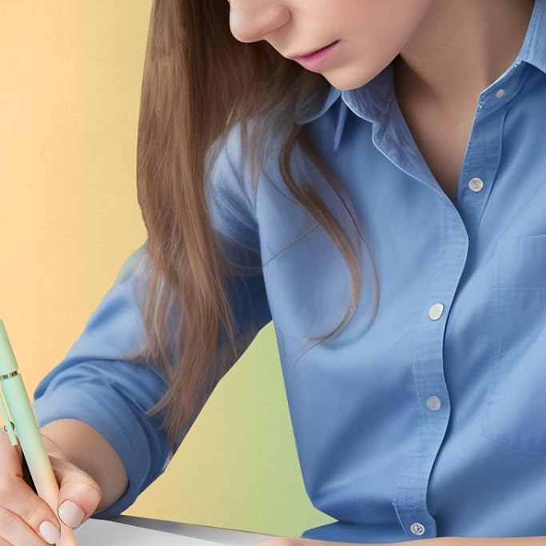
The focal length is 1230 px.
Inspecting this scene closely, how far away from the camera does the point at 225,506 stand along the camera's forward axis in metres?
2.32

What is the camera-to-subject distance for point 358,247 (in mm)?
1101

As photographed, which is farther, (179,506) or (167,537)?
(179,506)

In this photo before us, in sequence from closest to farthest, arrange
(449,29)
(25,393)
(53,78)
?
(25,393), (449,29), (53,78)

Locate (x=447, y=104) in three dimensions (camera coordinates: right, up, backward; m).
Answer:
(0.16, 0.15, -1.12)

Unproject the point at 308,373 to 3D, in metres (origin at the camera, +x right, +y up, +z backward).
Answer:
(0.03, -0.09, -1.11)

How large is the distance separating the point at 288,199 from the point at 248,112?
0.10 meters

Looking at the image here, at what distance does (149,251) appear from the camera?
1.17m

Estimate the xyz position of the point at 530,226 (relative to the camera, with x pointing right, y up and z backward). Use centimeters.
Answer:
(21, 4, -100)

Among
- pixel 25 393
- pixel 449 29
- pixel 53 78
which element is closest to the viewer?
pixel 25 393

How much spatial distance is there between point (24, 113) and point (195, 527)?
146 centimetres

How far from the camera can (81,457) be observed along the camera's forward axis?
101cm

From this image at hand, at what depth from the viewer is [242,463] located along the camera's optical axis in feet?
7.55

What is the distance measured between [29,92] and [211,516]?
860 millimetres

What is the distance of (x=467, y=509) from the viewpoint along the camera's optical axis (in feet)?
3.44

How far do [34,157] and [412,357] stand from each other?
1433 mm

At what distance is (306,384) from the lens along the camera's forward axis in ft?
3.67

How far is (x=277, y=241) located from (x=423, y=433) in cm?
23

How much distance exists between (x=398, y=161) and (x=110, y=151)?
4.23 feet

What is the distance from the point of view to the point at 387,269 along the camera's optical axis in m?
1.08

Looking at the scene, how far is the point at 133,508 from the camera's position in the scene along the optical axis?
2401 mm

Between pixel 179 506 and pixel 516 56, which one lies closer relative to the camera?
pixel 516 56

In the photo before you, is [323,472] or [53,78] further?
[53,78]
